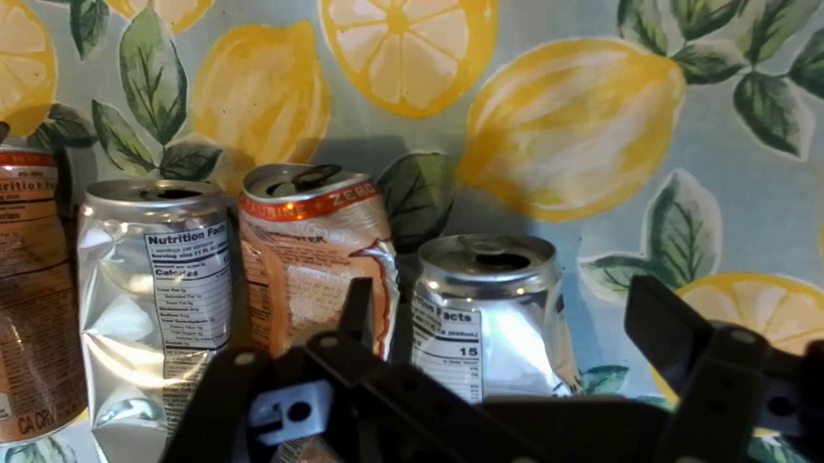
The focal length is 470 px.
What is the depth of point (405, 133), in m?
0.212
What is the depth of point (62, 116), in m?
0.252
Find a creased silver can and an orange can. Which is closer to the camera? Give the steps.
Creased silver can: pixel (152, 235), depth ~ 19.6 cm
Orange can: pixel (41, 357), depth ~ 24.9 cm
Depths: 19.6 < 24.9
Closer to the camera: creased silver can
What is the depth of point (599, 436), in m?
0.086
